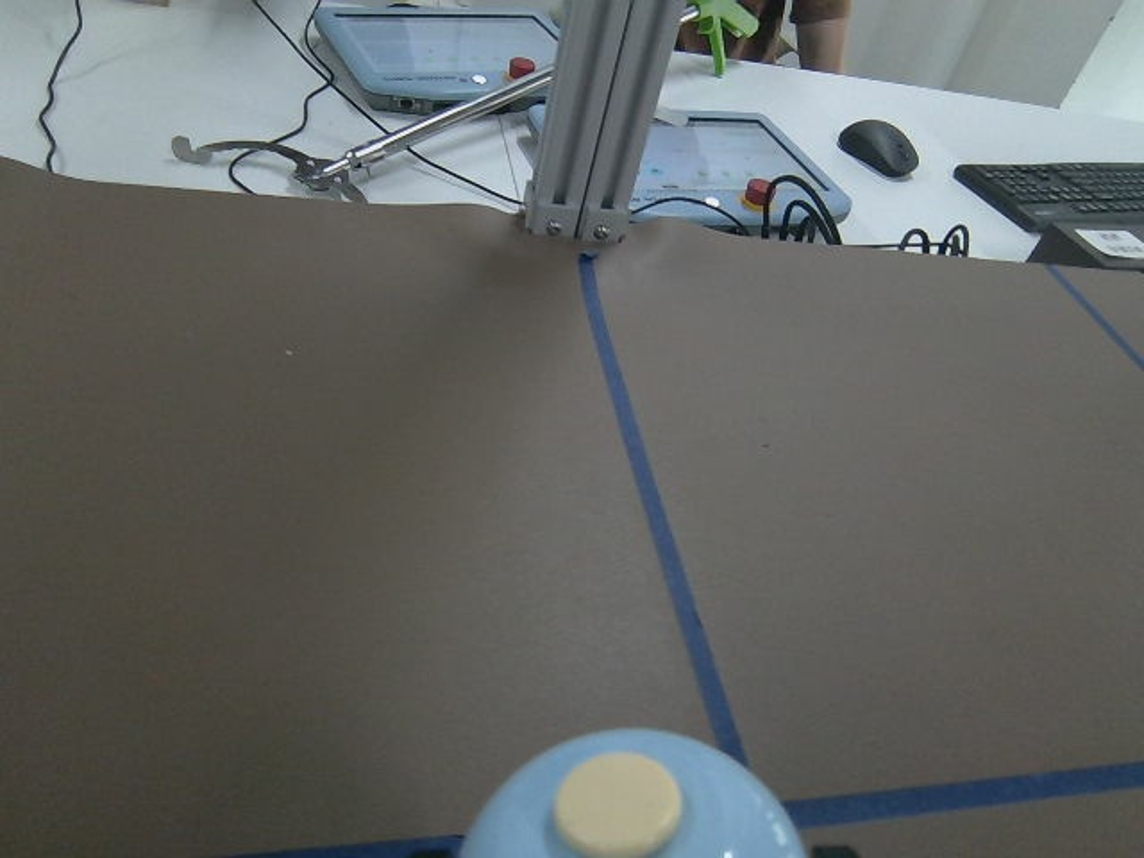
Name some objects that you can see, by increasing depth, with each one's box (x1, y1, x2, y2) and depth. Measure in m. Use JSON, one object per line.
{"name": "black keyboard", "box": [955, 163, 1144, 231], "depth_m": 0.977}
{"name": "black computer mouse", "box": [838, 120, 919, 177], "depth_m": 0.985}

